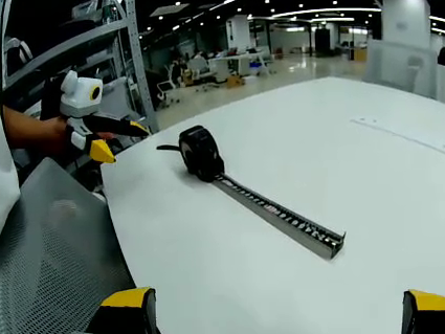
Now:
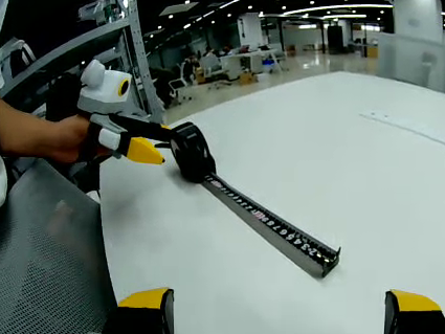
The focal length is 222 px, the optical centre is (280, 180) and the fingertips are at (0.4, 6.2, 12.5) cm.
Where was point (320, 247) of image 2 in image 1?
[328, 233]
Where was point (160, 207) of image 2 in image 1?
[173, 204]
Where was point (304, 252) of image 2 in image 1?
[314, 238]
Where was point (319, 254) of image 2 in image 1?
[327, 239]
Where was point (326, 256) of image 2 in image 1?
[333, 240]
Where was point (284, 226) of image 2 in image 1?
[294, 217]
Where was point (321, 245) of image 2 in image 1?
[329, 232]
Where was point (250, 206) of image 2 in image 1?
[262, 202]
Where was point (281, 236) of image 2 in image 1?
[293, 225]
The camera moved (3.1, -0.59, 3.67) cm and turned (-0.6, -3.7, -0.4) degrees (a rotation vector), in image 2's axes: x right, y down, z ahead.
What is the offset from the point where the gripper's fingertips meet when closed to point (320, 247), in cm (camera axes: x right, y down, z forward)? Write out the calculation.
Same point in image 1: (328, 233)
Lens distortion: small
Without the rotation = (328, 233) rotated by (0.6, 3.7, 0.4) degrees = (343, 232)
Disparity in x = 343 - 320 = 23 px
Pixels from centre = 343 - 280 = 63 px
Depth = (focal length · move right - pixels from centre · move ahead) / disparity = (222 · 3.1 - 63 · 3.67) / 23 = (688.2 - 231.21) / 23 = 456.99 / 23 = 19.9 cm
Right of the camera ≈ 3.8 cm
Down from the camera ≈ 6.3 cm
From the fingertips = (right, down, depth) - fingertips = (3.8, 6.3, 19.9) - (0.4, 6.2, 12.5) = (3.4, 0.1, 7.4) cm
Between the fingers? no
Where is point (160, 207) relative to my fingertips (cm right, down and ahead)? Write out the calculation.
Same point in image 1: (173, 204)
Lens distortion: too large to triangulate
Depth by eye ≈ 30.1 cm
Right of the camera ≈ -18.2 cm
Down from the camera ≈ 4.1 cm
From the fingertips = (right, down, depth) - fingertips = (-18.2, 4.1, 30.1) - (0.4, 6.2, 12.5) = (-18.6, -2.1, 17.6) cm
Between the fingers? no
